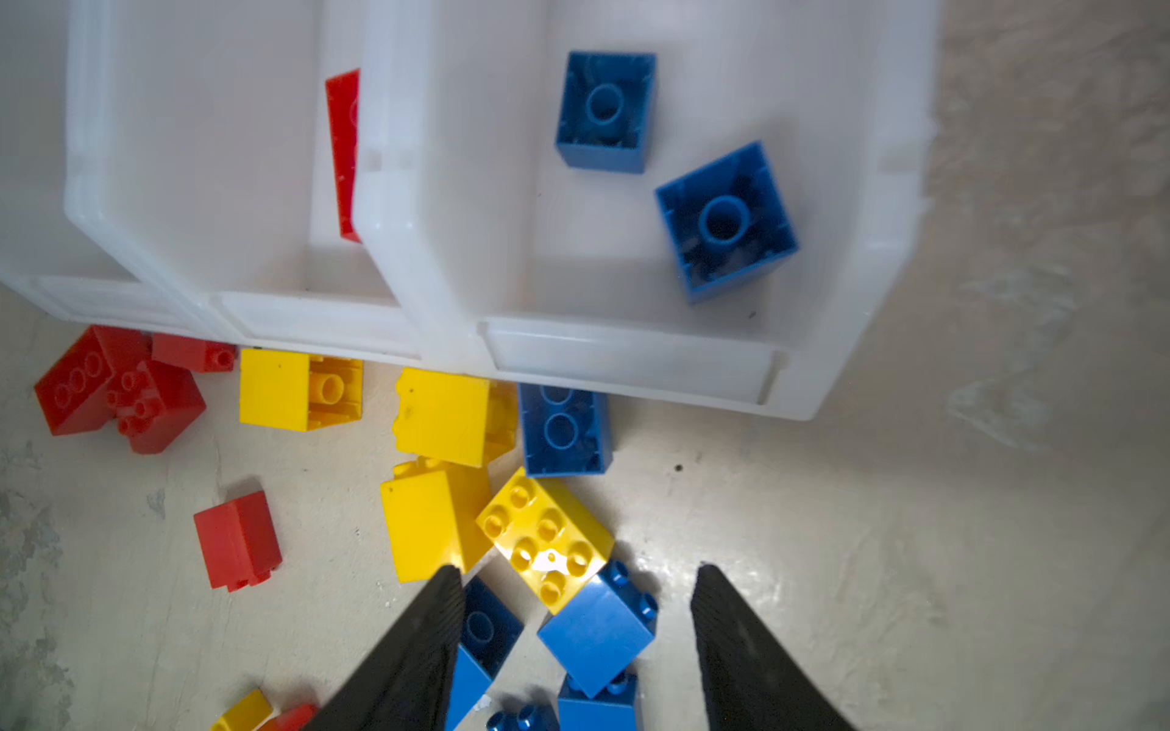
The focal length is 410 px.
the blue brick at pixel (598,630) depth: 16.3 centimetres
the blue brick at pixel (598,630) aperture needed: 4.2 centimetres
